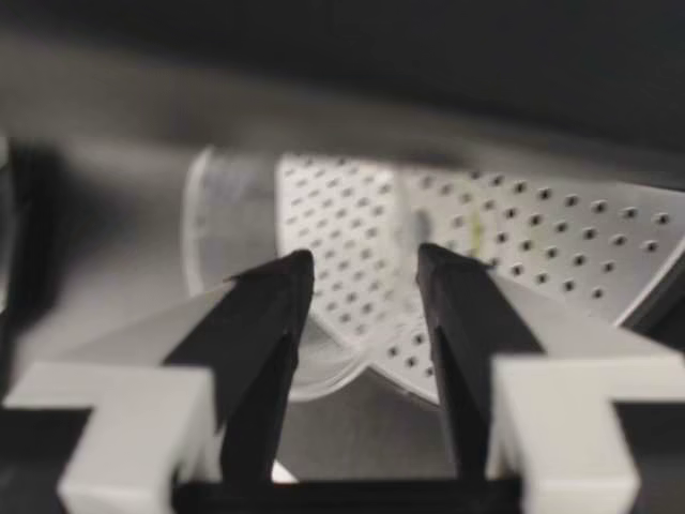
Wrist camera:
Which one is farther, camera-wise: the tray at x=557, y=246 or point x=46, y=211? Answer: point x=46, y=211
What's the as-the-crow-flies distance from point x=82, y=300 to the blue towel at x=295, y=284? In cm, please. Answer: Not in the image.
